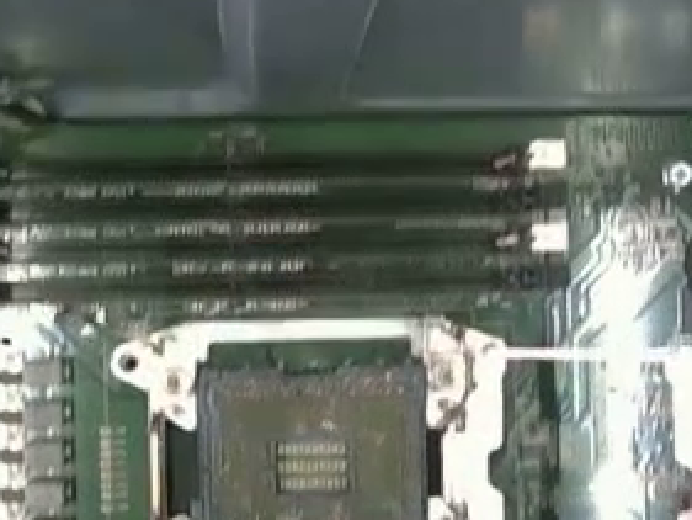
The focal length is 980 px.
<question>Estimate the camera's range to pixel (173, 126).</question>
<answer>25.7 cm</answer>
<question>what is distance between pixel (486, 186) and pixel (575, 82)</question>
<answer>3.4 cm</answer>
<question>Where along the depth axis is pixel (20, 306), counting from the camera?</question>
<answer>25.1 cm</answer>
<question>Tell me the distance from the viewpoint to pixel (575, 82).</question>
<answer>24.5 cm</answer>
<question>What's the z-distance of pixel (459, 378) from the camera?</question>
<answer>25.4 cm</answer>
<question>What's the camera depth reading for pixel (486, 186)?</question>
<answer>26.0 cm</answer>
